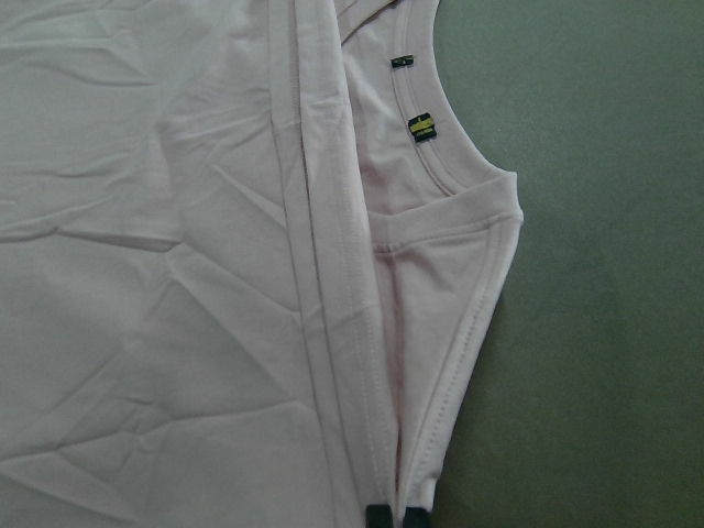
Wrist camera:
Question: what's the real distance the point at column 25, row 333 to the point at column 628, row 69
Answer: 33.7 cm

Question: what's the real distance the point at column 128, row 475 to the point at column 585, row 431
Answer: 19.1 cm

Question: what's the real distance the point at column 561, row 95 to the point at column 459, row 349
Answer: 15.4 cm

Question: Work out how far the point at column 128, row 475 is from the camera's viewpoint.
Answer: 21.8 cm

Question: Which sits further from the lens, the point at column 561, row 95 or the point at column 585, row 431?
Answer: The point at column 561, row 95

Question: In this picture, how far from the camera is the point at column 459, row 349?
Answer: 19.8 cm

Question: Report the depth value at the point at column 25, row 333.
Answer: 25.3 cm

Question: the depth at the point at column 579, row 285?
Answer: 22.5 cm

